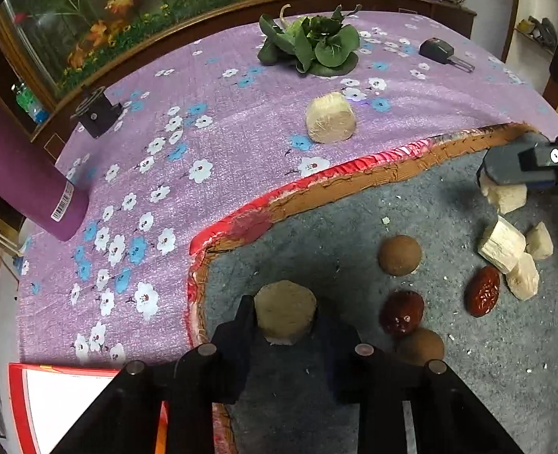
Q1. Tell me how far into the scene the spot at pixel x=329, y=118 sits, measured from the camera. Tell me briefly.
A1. It's about 15.9 cm away.

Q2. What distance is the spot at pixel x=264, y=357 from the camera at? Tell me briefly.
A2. Around 11.2 cm.

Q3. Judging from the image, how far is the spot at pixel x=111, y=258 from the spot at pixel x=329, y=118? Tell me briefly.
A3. Close to 20.3 cm.

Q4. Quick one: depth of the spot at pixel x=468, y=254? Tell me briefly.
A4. Roughly 11.7 cm from the viewpoint.

